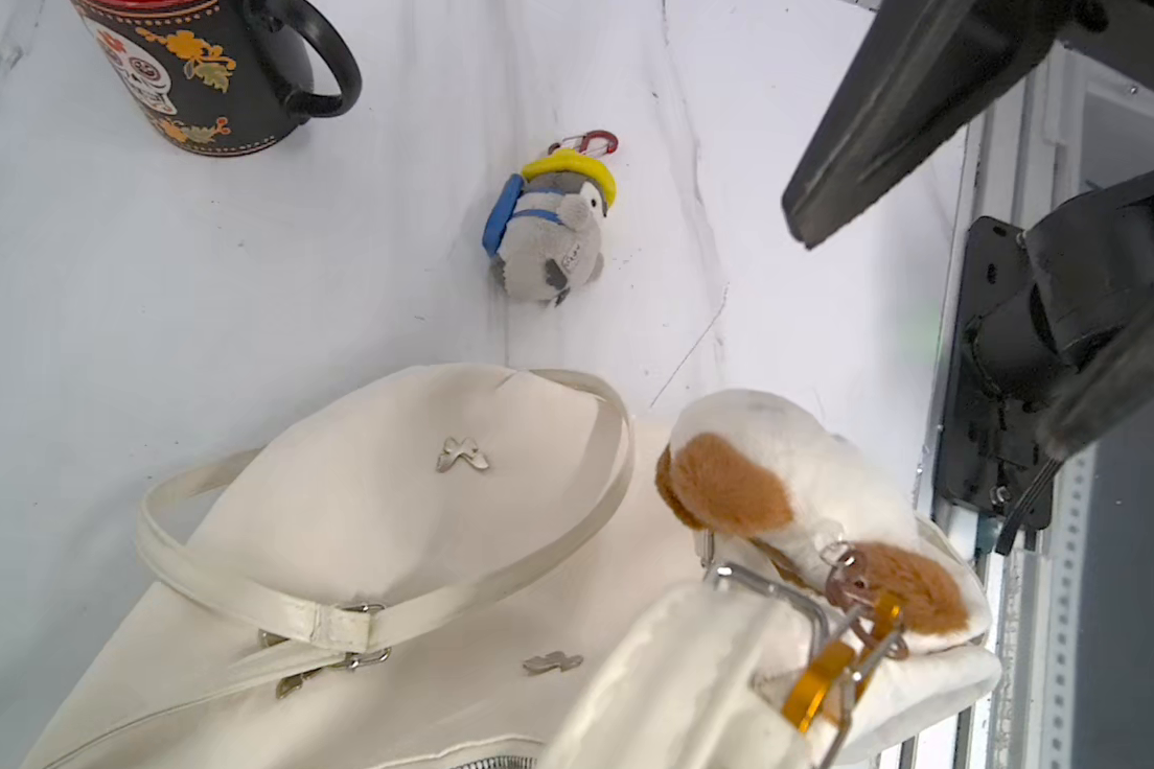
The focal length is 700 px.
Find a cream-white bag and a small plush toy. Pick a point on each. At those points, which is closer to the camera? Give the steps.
Cream-white bag: pixel (315, 693), depth ≈ 26.5 cm
Small plush toy: pixel (545, 228), depth ≈ 38.1 cm
Depths: 26.5 < 38.1
Answer: cream-white bag
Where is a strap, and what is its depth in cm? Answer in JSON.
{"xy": [203, 580], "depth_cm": 26.7}
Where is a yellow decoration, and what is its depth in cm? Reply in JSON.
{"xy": [566, 162], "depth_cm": 40.3}
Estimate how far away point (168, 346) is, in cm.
38.1
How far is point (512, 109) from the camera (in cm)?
46.7
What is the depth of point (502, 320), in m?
0.417
